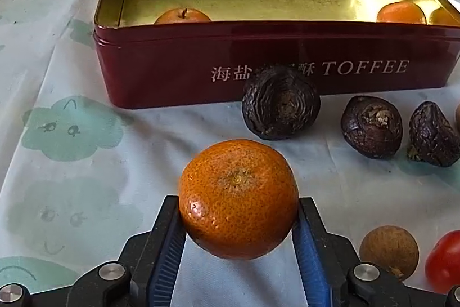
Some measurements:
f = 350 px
<question>To put the red cherry tomato at (458,261) at the image centre by sliding the object itself, should it move right or left?</question>
<answer>Left.</answer>
<question>Suppose wrapping paper unrolled sideways across the frame reached the red cherry tomato at (458,261) first and the mandarin at (238,198) second. Which edge, left or right, did it start at?</question>
<answer>Right.</answer>
